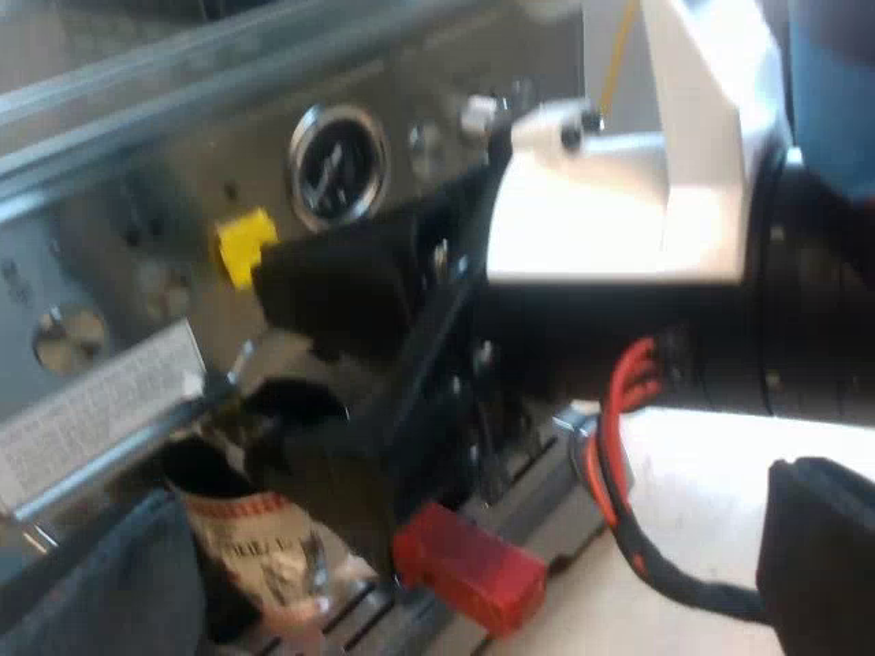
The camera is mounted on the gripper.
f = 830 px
What is the true length of the bright red block, not its size in pixels? (in mm) Answer: 47 mm
Tell me how far into the scene the small yellow button sits, measured from the camera. (in mm) Answer: 258 mm
How much is the distance from the bright red block at (472, 566) to the small yellow button at (244, 246)? (in mm) Answer: 120 mm
How wide do my fingers need to spread to hold the bright red block? (in mm) Answer: 25 mm
distance from camera to the round black-faced pressure gauge? (in mm) Answer: 282 mm
For the log: distance between the round black-faced pressure gauge at (338, 164) and the brushed-steel espresso machine at (151, 179)? (in mm) Answer: 70 mm
